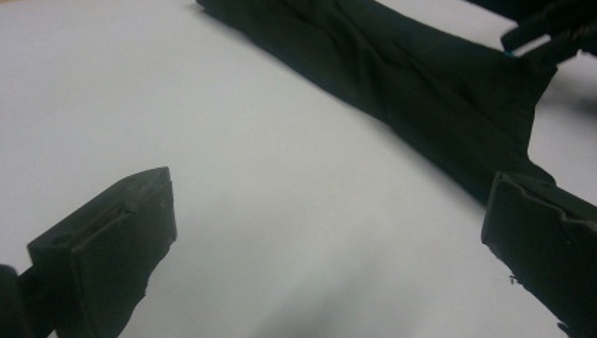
Query: What distance separates pixel [580, 146] from the camera (centimetres)? Round it.
Result: 28 cm
Query: Pixel [240, 301] — depth (centimetres)? Round it.
Result: 14 cm
Query: what's the real distance pixel [275, 161] to pixel [240, 301]
Measure in centimetres. Round it.
Result: 9 cm
Query: Tell me the distance from the viewpoint to pixel [331, 18]. Measure in centimetres. Round it.
Result: 34 cm
Query: distance from camera to pixel [422, 299] (centimetres)? Round it.
Result: 16 cm
